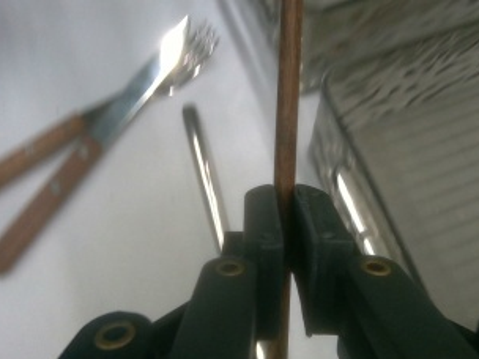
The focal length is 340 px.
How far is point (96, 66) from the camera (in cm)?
24.4
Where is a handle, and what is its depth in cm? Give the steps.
Pixel: (8, 247)
Endpoints: (33, 199), (53, 215)
Apparent size = sqrt((53 - 33)^2 + (215 - 199)^2) = 26 px
Actual size ≈ 1.5 cm
Distance = focal length * actual size / apparent size = 340 * 1.5 / 26 = 19.6 cm
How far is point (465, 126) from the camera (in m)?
0.22
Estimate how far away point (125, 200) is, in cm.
21.8
